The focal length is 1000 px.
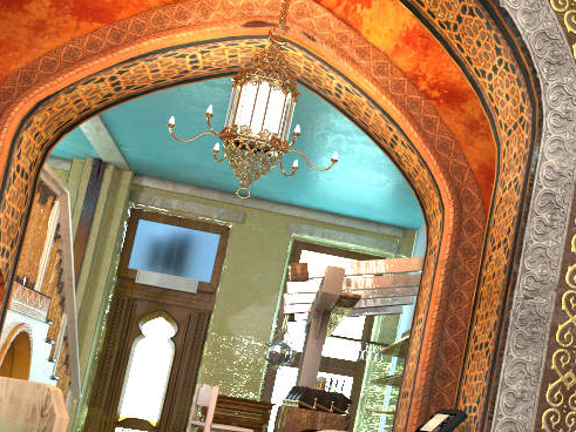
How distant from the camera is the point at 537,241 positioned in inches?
216

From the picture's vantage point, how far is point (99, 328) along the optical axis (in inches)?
645

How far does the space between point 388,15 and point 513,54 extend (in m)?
3.19

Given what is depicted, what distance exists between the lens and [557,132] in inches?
220

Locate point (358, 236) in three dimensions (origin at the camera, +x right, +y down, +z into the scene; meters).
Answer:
(1.15, 0.33, 16.66)

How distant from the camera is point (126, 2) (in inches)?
361

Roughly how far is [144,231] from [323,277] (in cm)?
730

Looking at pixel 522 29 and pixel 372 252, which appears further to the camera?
pixel 372 252

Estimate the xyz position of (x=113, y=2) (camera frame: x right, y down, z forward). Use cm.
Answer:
(-140, -174, 915)

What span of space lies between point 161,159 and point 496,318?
33.4 ft

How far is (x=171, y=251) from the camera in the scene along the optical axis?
55.1 ft

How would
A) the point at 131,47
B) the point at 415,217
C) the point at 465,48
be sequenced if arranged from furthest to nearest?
the point at 415,217, the point at 131,47, the point at 465,48

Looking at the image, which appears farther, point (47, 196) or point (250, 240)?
point (250, 240)

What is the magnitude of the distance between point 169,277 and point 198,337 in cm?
104

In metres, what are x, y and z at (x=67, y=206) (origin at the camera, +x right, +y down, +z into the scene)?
(-2.21, -0.07, 11.44)

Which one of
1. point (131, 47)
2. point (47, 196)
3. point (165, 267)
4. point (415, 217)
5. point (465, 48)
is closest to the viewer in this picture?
point (465, 48)

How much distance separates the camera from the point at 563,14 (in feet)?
19.2

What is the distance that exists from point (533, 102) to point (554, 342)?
1.43 m

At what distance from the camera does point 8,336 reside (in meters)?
10.1

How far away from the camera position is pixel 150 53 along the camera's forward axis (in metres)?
9.21

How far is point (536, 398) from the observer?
5.33m

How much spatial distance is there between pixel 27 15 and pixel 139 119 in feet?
14.2
